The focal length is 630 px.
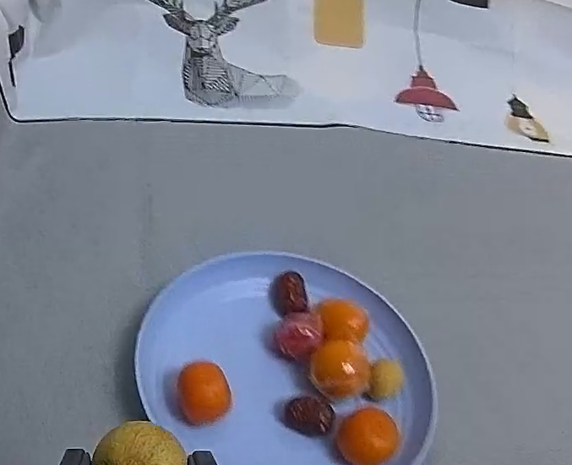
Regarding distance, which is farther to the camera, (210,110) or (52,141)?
(210,110)

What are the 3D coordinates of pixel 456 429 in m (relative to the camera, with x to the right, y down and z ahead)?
(0.121, 0.129, 0.405)

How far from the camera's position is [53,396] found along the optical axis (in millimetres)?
354

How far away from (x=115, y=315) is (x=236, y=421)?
113 millimetres

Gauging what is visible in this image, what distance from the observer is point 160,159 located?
53.8 centimetres

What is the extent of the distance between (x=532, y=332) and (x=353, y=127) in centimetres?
26.8

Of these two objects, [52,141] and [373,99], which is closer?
[52,141]

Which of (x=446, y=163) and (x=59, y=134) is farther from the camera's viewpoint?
(x=446, y=163)

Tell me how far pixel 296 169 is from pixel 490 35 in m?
0.349

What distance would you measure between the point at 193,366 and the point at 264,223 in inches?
6.92

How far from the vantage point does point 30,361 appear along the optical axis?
0.367 metres

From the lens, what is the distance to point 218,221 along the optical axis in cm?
49.7

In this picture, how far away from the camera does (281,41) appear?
663mm

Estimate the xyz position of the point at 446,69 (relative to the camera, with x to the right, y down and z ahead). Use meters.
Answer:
(0.194, -0.192, 0.711)

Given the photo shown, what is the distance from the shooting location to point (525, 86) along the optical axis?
74.3cm

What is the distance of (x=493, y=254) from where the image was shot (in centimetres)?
54.3

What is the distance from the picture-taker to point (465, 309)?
488 millimetres
